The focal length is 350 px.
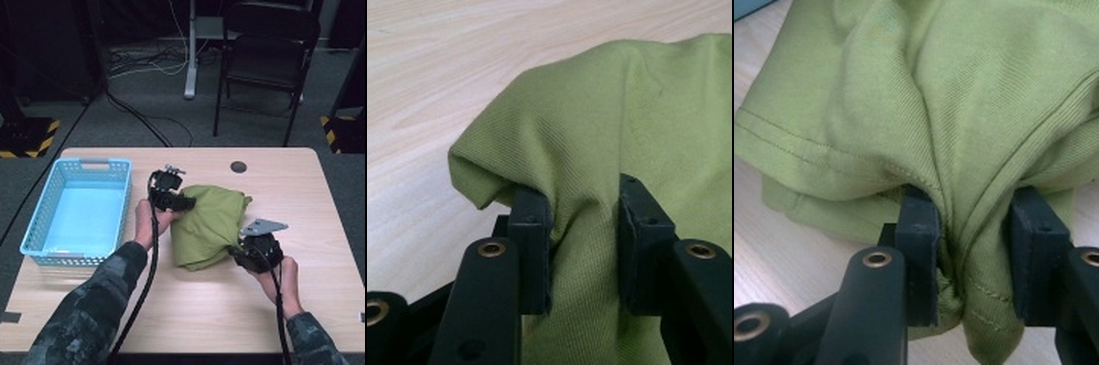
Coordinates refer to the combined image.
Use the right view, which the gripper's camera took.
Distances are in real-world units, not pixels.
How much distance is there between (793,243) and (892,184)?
10.0cm

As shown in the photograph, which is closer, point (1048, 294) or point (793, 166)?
point (1048, 294)

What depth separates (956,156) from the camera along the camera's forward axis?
0.086 metres

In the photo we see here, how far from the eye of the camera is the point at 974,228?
0.082 meters

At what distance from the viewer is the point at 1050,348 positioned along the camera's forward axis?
0.142 m

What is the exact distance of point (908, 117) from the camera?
0.088 meters

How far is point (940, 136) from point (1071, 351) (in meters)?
0.056

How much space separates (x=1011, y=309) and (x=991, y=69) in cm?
6.4

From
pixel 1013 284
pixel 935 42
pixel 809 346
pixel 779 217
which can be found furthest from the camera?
pixel 779 217

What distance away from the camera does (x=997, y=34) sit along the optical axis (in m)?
0.109

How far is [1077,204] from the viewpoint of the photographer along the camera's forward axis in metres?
0.179

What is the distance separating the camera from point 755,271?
17.2cm

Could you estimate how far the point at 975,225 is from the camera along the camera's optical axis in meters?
0.082

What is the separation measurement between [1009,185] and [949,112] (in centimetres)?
2.5

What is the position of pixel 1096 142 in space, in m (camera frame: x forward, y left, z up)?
(0.087, -0.047, 0.010)

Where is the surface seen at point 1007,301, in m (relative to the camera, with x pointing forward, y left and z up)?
(0.083, -0.022, -0.029)
